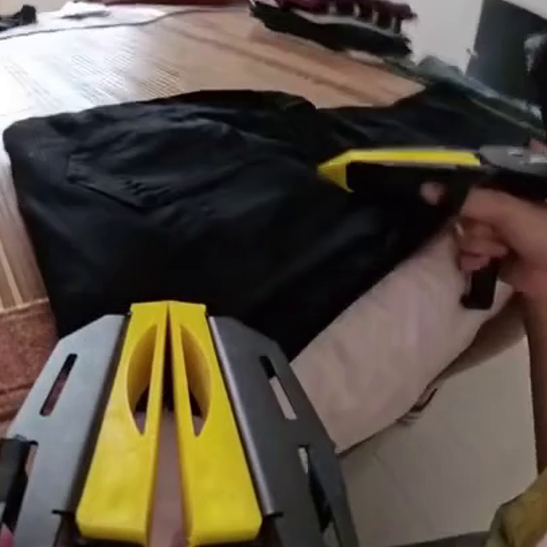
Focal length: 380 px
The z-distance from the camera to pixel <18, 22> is 1503 mm.
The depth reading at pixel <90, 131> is 466 mm.
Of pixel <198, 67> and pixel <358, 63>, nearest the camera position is pixel <198, 67>.
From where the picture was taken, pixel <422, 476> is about 1103 mm away.
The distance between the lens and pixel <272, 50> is 1184 mm.
